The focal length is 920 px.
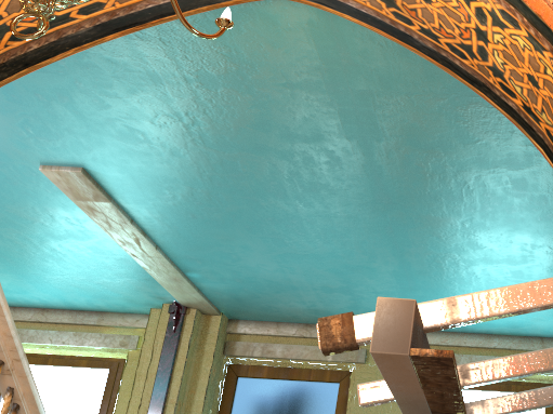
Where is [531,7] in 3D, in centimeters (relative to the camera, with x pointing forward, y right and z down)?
(361, 99, -81)

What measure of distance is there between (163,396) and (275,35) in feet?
20.2

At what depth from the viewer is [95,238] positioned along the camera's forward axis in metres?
9.67

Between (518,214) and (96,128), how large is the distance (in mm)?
3315

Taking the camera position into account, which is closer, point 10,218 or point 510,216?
point 510,216

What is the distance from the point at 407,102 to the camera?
20.3 ft

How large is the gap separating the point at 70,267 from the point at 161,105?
4218 millimetres

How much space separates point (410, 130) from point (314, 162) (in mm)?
1004

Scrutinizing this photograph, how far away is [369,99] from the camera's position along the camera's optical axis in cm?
626

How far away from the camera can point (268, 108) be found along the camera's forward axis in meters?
6.63

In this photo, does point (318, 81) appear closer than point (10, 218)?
Yes

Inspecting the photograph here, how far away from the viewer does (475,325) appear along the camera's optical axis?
10.6 meters

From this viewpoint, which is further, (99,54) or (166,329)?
(166,329)

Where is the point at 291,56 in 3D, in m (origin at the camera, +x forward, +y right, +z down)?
(5.96, 0.09, -0.93)

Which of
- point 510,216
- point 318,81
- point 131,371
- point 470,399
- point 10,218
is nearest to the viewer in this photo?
point 318,81

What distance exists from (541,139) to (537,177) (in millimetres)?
2484

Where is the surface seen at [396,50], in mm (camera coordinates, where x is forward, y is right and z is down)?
(5650, 704, -954)

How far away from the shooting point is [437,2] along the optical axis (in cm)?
437

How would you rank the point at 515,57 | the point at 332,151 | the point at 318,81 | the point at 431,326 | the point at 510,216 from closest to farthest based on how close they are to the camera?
the point at 515,57 < the point at 431,326 < the point at 318,81 < the point at 332,151 < the point at 510,216

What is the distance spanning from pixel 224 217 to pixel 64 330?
436 centimetres

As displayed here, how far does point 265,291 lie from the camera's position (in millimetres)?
10490

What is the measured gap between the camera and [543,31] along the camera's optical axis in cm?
369

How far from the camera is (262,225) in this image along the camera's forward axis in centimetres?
868
